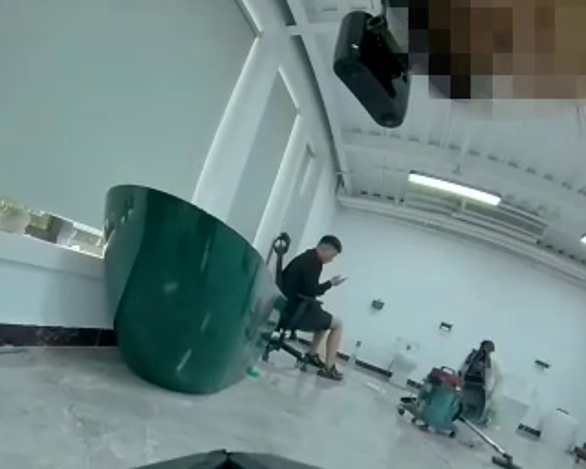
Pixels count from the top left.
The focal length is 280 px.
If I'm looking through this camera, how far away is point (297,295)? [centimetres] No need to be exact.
242 centimetres

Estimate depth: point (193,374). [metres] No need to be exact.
0.92 metres

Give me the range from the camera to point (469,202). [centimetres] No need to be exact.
422 centimetres

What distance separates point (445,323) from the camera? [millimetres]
4353 millimetres

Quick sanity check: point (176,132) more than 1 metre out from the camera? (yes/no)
yes

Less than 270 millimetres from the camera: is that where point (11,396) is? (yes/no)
no

